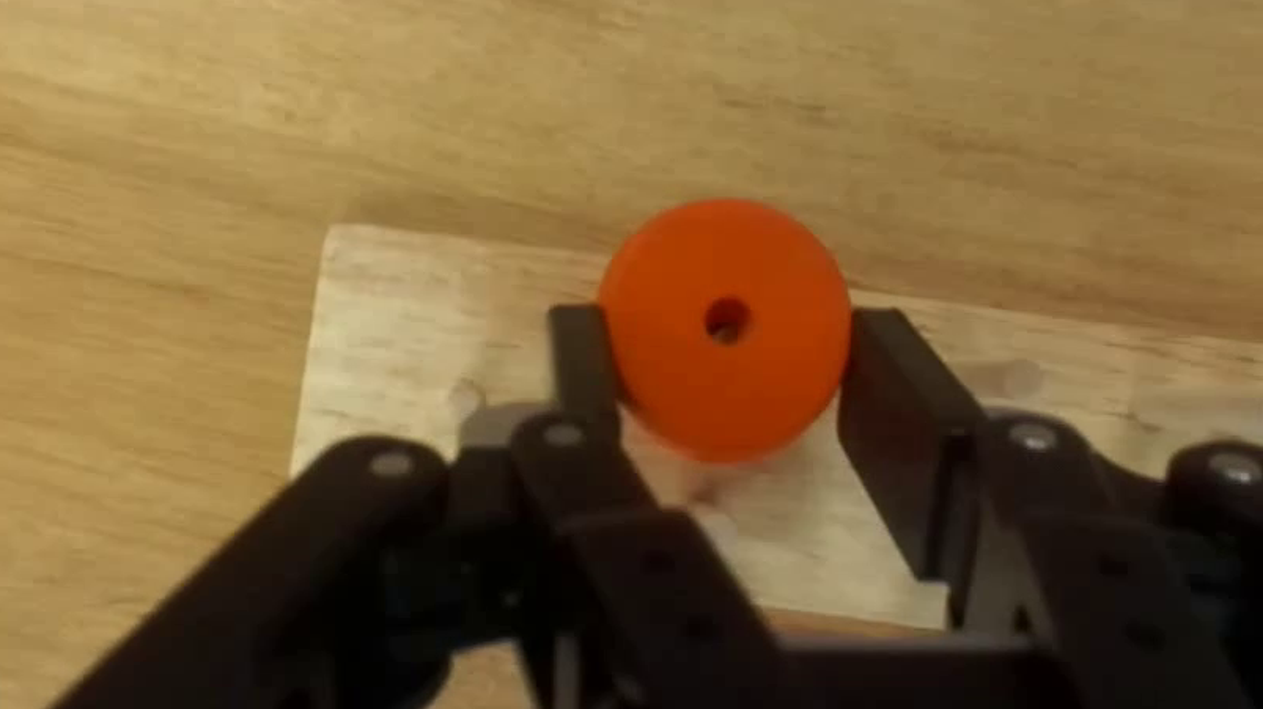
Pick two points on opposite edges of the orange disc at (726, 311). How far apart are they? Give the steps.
Real size ≈ 3.6 cm
Edge pixels: (696, 201), (766, 453)
Apparent size = √((766 - 696)² + (453 - 201)²) = 262 px
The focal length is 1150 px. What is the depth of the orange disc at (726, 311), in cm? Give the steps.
Depth = focal length · real size / apparent size = 1150 · 3.6 / 262 = 15.8 cm
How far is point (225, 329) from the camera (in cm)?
20.3
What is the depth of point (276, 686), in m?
0.09
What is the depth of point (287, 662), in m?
0.09
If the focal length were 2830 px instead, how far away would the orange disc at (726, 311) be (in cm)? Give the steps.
Depth = focal length · real size / apparent size = 2830 · 3.6 / 262 = 38.9 cm
